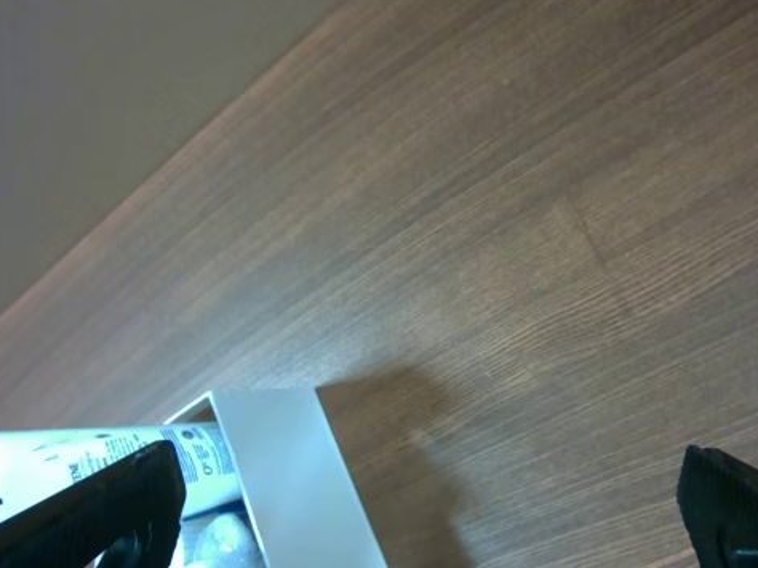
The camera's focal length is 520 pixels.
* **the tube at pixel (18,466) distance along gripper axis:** 4 inches
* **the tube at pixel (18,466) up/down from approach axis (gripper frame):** down by 4 inches
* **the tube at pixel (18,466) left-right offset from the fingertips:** left by 8 inches
